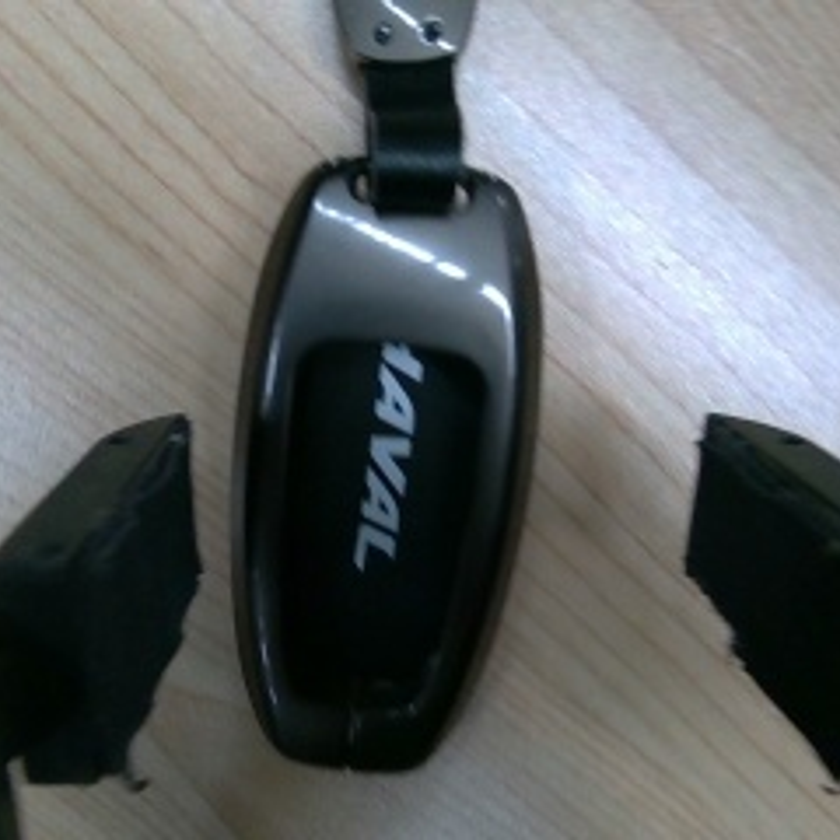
Width across the glossy black oval key fob @ (390, 362), please.
[1] 0.06 meters [2] 0.04 meters [3] 0.03 meters [4] 0.10 meters
2
longest dimension the glossy black oval key fob @ (390, 362)
[1] 0.17 meters [2] 0.08 meters
2
